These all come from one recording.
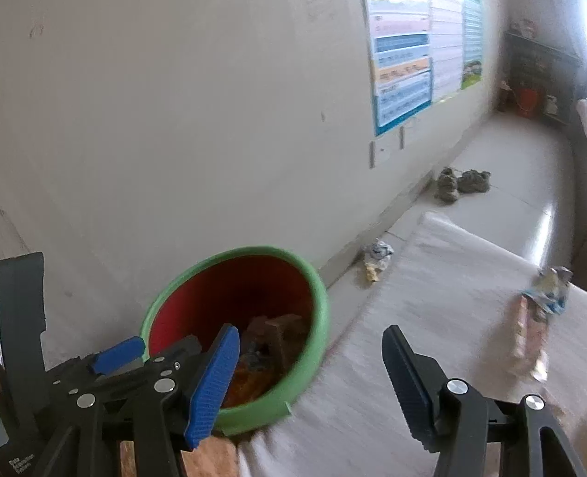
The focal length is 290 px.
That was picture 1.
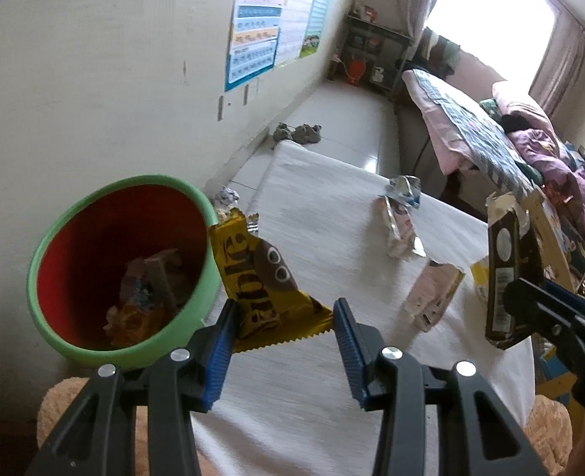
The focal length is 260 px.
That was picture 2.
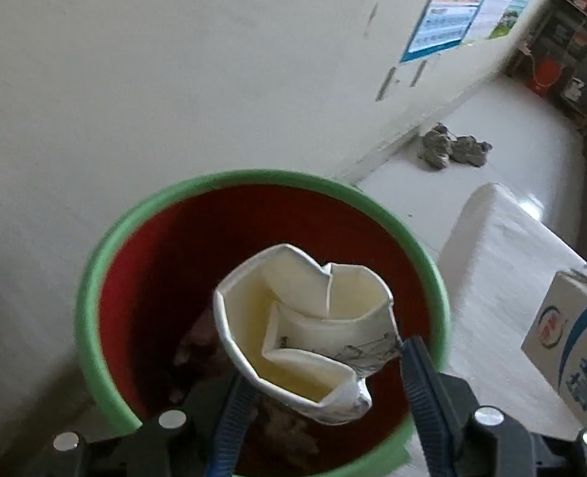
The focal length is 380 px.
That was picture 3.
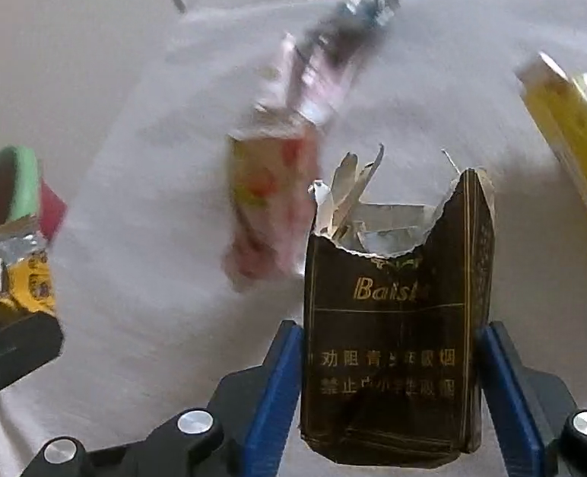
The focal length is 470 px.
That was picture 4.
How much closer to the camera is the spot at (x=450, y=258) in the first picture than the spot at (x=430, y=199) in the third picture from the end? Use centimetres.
9.0 centimetres
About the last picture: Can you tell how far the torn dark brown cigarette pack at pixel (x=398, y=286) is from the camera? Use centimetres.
11.4 centimetres
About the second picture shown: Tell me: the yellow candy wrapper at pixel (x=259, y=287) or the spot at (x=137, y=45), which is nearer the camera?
the yellow candy wrapper at pixel (x=259, y=287)
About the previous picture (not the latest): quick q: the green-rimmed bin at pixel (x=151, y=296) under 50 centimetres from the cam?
yes
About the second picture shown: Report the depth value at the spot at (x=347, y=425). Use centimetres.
19.3 centimetres
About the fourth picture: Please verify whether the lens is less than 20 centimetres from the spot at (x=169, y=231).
no
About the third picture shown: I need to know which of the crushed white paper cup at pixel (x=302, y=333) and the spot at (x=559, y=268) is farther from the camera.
the spot at (x=559, y=268)
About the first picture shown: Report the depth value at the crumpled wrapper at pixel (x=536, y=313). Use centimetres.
23.5 centimetres
